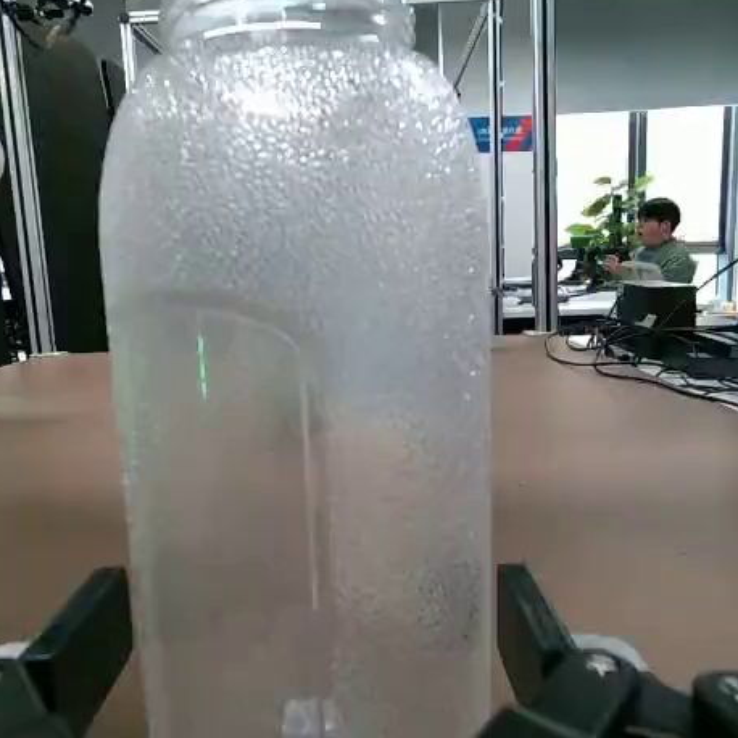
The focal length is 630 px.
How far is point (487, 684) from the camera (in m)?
0.15
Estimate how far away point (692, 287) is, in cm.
102.8
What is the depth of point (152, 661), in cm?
13.4
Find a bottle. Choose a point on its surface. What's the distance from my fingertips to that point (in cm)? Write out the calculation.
Where the fingertips would meet: at (319, 572), depth ~ 15.6 cm
Bottle: at (295, 226), depth ~ 11.2 cm
Forward = object depth - fingertip depth = 11.2 - 15.6 = -4.4 cm
Right of the fingertips ~ -0.2 cm
Down from the fingertips ~ -7.8 cm
Straight-line distance = sqrt(forward**2 + right**2 + down**2) = sqrt((-4.4)**2 + (-0.2)**2 + (-7.8)**2) = 9.0 cm
